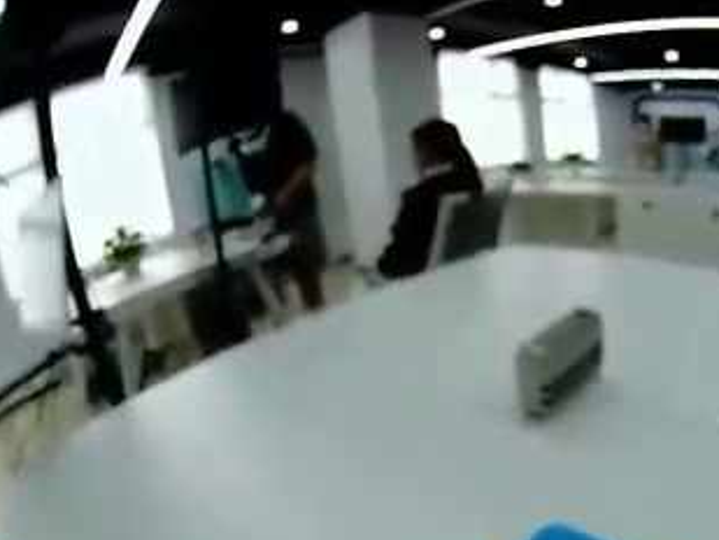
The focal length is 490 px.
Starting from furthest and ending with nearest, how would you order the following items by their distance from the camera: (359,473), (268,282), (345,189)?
(345,189), (268,282), (359,473)

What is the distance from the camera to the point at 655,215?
7.540 ft

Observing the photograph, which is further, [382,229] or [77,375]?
[382,229]

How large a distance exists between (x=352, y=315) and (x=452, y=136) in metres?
1.05

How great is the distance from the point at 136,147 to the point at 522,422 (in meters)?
4.46

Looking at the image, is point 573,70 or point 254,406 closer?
point 254,406

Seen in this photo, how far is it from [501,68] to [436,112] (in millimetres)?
1999

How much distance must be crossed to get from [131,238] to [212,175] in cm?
147.8

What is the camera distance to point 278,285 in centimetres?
246.4

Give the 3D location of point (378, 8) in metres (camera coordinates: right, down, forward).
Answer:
(0.010, -2.243, 3.783)

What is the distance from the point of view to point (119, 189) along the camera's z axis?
158.33 inches

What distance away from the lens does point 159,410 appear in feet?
2.00

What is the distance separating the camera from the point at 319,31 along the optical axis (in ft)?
13.87

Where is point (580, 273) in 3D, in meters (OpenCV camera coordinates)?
(0.396, -0.006, 0.839)

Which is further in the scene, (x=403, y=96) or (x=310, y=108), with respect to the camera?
(x=310, y=108)

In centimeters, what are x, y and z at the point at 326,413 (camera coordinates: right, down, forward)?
(-3.6, 14.6, 49.7)

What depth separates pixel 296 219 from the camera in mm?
2603

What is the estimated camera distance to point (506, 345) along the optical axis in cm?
57.3

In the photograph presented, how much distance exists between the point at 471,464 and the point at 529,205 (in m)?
3.49

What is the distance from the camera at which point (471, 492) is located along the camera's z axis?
12.70 inches

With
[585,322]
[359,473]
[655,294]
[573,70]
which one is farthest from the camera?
[573,70]

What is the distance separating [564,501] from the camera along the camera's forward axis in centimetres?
28.7

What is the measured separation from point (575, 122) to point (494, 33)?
1.93m
